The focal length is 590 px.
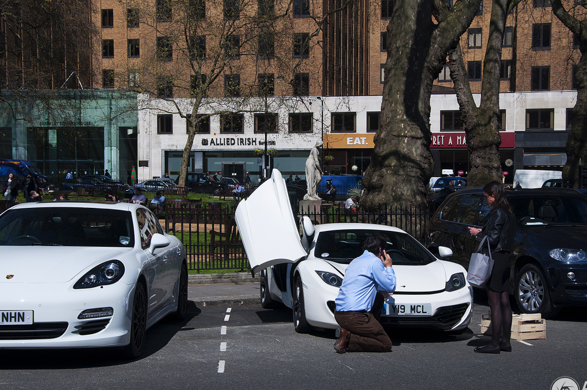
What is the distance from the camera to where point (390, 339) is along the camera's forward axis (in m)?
6.36

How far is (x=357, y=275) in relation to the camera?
5.93 meters

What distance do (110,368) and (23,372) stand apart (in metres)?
0.72

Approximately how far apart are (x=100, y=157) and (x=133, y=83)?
22.3 meters

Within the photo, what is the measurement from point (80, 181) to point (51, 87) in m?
16.1

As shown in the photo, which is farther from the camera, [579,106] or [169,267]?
[579,106]

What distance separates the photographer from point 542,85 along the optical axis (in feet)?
157

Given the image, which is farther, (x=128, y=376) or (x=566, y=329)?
(x=566, y=329)

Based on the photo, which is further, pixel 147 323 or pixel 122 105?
pixel 122 105

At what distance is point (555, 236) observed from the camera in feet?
25.4

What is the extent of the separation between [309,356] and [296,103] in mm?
16667

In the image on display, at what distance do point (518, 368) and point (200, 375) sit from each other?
2902 millimetres

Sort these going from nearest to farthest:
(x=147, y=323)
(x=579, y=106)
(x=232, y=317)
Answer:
(x=147, y=323), (x=232, y=317), (x=579, y=106)

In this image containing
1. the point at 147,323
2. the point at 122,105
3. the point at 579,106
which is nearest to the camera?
the point at 147,323

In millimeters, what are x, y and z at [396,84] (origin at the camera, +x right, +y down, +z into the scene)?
(2197, -2344, 12488)

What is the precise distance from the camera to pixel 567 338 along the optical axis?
664cm

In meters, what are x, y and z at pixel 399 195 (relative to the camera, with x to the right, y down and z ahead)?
(2.25, 0.02, 12.44)

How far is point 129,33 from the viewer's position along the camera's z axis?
52248 mm

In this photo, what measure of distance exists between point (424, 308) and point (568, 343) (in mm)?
1649

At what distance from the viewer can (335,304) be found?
20.6ft

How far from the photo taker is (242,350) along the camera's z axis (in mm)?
6113

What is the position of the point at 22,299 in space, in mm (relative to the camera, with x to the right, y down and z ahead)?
(-2266, 872, 4952)

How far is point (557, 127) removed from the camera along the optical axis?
47.1m
